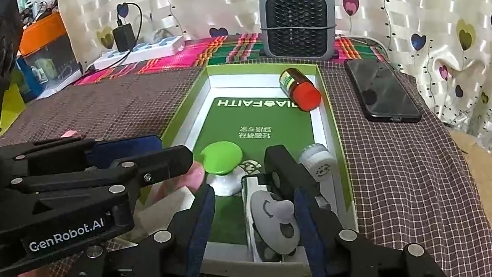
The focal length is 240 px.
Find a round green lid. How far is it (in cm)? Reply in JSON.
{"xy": [220, 157], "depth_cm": 17.2}
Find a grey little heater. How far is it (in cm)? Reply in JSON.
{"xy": [297, 12], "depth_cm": 31.0}
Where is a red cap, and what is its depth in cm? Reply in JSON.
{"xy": [305, 95], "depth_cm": 24.4}
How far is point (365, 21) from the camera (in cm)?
44.1
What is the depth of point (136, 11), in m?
0.51
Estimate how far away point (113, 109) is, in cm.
31.7
